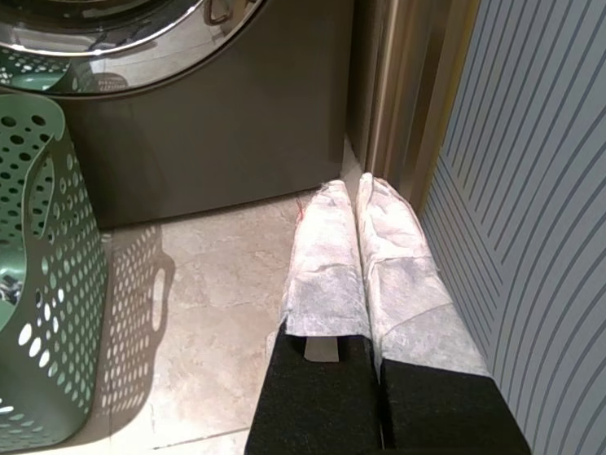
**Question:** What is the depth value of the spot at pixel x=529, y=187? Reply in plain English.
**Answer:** The depth of the spot at pixel x=529, y=187 is 29.7 centimetres.

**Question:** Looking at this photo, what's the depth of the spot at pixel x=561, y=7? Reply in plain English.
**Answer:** The scene depth at the spot at pixel x=561, y=7 is 24.9 centimetres.

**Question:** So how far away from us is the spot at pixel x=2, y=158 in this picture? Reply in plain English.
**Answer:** The range from the camera to the spot at pixel x=2, y=158 is 72.3 centimetres.

